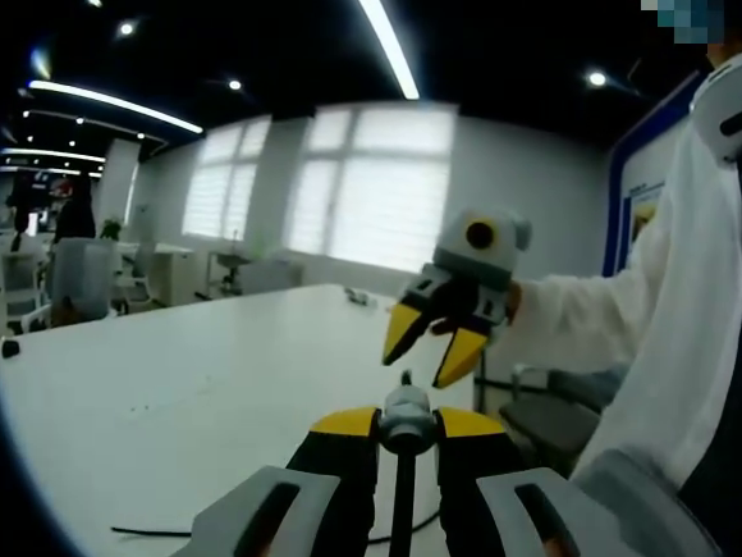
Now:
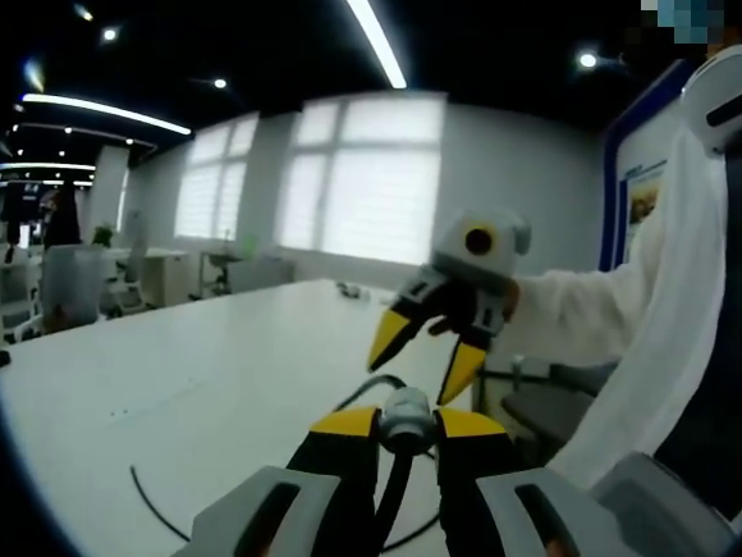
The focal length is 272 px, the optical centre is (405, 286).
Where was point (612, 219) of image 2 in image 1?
[615, 234]
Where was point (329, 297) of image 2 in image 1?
[337, 302]
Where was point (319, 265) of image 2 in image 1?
[327, 270]
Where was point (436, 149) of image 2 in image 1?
[447, 160]
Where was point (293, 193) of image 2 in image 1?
[303, 198]
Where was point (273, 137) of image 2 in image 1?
[284, 141]
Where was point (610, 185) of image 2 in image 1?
[615, 201]
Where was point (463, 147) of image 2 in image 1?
[472, 160]
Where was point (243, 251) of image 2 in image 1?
[252, 253]
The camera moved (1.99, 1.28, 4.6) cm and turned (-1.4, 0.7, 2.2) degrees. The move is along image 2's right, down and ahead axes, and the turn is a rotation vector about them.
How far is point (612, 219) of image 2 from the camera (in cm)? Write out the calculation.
Match in image 1: (615, 234)
Lens distortion: too large to triangulate
Estimated depth ≈ 181.7 cm
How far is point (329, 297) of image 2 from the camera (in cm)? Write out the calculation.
Match in image 1: (337, 302)
Lens distortion: small
Without the rotation = (337, 302) rotated by (1.4, -0.7, -2.2) degrees = (334, 298)
Disparity in x = 334 - 329 = 5 px, too small to triangulate
Estimated depth ≈ 155.0 cm
